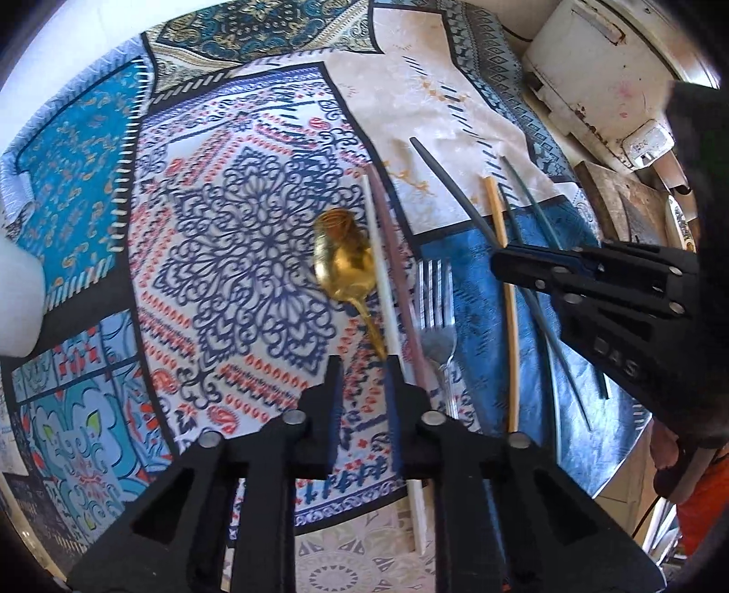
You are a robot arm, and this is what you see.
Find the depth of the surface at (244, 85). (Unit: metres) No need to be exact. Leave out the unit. 0.17
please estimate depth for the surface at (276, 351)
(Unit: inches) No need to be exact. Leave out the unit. 5
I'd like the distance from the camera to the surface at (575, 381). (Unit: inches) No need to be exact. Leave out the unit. 7
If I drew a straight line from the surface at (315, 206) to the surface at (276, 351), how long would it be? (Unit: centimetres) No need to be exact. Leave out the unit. 8
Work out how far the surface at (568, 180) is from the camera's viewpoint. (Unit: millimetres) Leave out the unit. 211
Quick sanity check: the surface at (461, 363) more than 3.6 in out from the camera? yep
